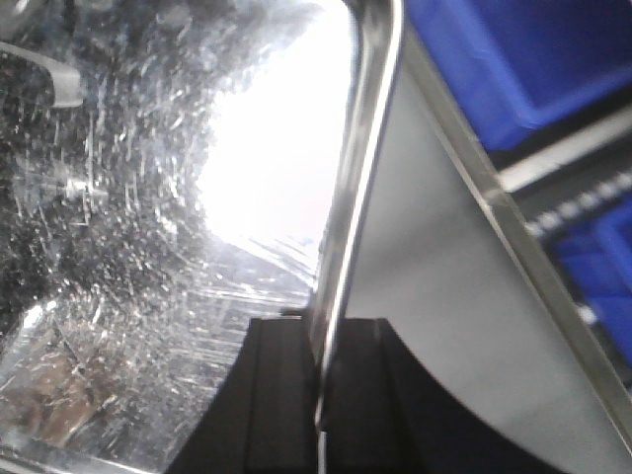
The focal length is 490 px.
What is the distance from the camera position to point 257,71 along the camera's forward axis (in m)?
0.163

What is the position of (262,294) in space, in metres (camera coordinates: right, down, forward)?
(-0.017, 0.024, 0.157)

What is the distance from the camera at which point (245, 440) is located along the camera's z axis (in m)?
0.071

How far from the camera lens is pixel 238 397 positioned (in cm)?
8.1

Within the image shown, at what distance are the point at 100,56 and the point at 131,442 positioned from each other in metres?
0.134

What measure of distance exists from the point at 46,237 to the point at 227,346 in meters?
0.083

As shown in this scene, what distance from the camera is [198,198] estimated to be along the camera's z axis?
0.173 metres

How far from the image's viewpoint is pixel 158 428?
0.555ft

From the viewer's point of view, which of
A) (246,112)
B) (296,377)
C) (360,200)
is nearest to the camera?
(296,377)

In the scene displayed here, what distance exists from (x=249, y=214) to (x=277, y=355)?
0.263 ft

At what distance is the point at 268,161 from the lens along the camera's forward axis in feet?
0.532

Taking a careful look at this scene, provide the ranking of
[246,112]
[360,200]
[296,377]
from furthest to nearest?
[246,112] > [360,200] > [296,377]

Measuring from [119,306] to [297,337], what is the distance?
4.05 inches

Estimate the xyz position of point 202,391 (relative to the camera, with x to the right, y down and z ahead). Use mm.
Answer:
(-39, 59, 169)

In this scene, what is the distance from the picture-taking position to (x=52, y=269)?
7.32 inches

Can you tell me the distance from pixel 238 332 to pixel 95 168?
7.9cm

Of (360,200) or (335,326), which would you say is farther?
(360,200)

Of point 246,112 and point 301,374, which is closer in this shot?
point 301,374

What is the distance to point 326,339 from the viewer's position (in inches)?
3.90

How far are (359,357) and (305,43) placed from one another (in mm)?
104

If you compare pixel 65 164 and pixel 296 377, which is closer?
pixel 296 377

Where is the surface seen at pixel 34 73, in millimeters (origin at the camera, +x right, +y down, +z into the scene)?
(-102, -54, 180)

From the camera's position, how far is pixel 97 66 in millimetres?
172
